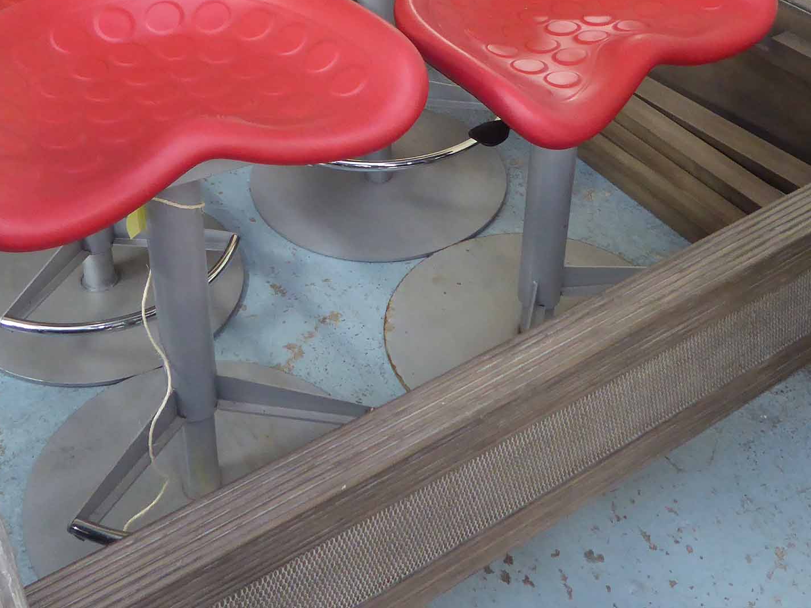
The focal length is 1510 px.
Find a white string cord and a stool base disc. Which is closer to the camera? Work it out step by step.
White string cord: at (167, 372), depth ≈ 155.4 cm
Stool base disc: at (115, 434), depth ≈ 174.3 cm
Comparison: 155.4 < 174.3
Answer: white string cord
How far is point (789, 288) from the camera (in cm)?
149.1
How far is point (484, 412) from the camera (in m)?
1.32
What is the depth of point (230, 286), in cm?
194.6
